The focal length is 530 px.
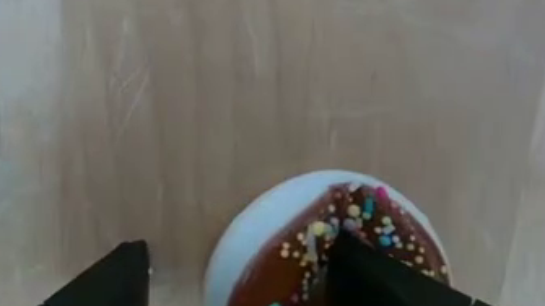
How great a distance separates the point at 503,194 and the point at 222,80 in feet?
0.207

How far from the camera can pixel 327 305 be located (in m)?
0.099

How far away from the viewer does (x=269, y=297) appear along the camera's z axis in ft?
0.313

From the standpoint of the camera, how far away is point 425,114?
109 millimetres

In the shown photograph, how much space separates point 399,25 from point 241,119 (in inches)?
1.34

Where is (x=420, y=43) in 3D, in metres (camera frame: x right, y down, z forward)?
(0.027, -0.021, 0.105)

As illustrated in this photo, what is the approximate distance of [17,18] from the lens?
8.9cm

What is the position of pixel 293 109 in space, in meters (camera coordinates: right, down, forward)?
(0.004, -0.008, 0.103)

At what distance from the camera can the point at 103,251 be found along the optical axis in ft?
0.336

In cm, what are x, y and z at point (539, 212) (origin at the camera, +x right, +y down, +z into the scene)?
(5.5, 1.2, 12.0)

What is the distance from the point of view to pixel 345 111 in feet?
0.347

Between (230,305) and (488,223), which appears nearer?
(230,305)

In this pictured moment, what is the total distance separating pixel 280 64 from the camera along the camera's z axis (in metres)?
0.101

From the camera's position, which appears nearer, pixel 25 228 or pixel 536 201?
pixel 25 228

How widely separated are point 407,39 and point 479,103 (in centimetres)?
2.0

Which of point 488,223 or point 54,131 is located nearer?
point 54,131

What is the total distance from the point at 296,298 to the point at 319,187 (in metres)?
0.020

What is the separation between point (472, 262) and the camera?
120mm

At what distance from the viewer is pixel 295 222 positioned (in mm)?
97
